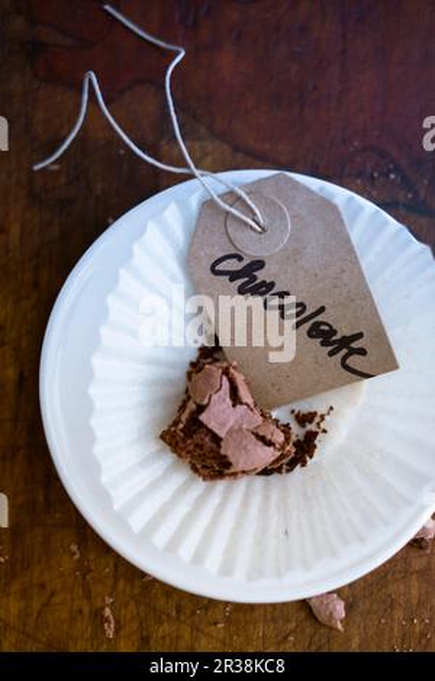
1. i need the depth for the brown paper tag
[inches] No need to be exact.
15 inches
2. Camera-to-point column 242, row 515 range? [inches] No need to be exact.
15 inches
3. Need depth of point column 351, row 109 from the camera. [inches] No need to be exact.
16 inches
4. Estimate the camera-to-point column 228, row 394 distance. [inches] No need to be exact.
15 inches
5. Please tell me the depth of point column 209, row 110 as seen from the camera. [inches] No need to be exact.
16 inches
